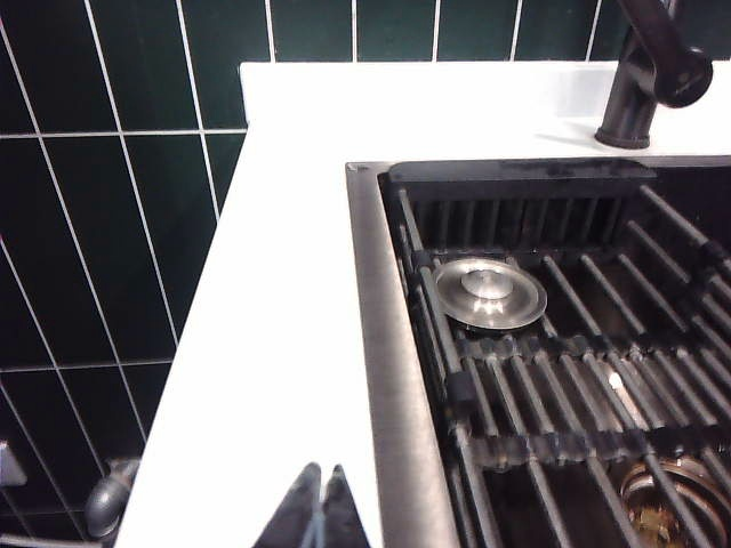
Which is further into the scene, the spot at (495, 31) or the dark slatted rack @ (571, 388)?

spot at (495, 31)

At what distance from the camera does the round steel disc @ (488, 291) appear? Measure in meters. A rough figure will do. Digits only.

0.37

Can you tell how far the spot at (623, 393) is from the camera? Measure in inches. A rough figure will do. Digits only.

13

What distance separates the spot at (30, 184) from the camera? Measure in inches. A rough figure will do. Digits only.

21

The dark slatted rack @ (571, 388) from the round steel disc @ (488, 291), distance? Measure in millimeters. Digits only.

84

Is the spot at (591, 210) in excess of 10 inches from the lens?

Yes

